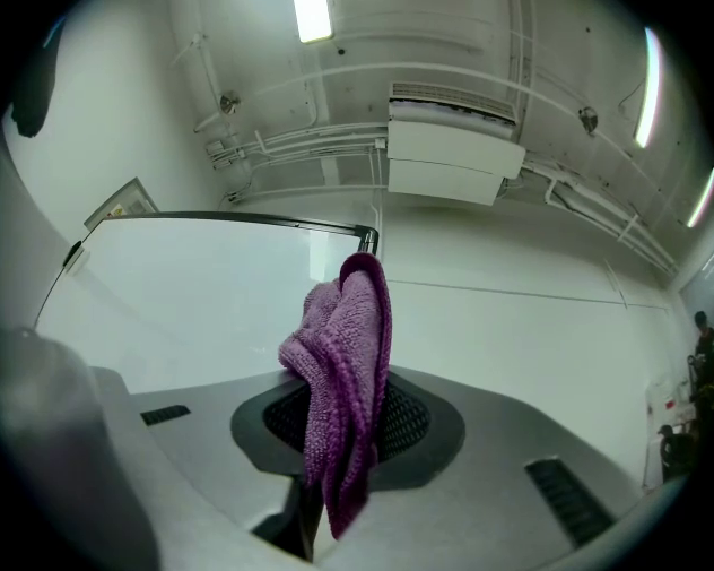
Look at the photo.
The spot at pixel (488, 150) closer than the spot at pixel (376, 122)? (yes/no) Yes
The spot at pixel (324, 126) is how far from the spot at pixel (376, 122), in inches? 17.4 in
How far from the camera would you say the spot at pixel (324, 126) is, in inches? 43.4 in
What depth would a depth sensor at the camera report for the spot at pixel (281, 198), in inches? 64.9 in
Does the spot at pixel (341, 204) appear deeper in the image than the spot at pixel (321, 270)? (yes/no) Yes
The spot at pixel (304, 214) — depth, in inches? 56.9 in
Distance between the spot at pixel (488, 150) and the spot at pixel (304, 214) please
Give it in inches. 60.4 in
